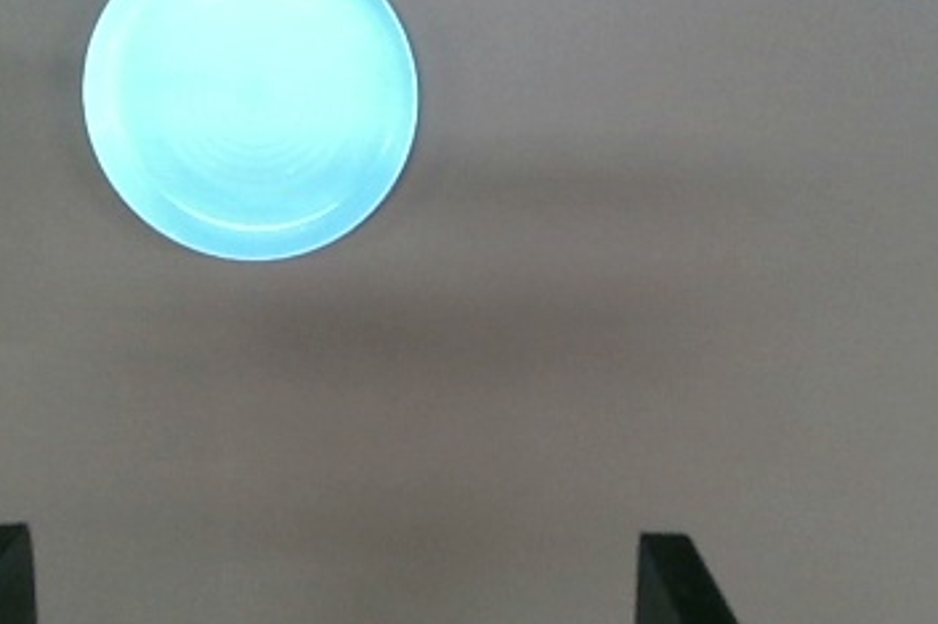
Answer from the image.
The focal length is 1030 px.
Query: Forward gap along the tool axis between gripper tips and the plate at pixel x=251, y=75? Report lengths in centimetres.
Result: About 43.6 cm
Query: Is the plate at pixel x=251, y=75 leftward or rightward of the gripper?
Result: Left
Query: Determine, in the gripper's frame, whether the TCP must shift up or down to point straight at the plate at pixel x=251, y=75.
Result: Up
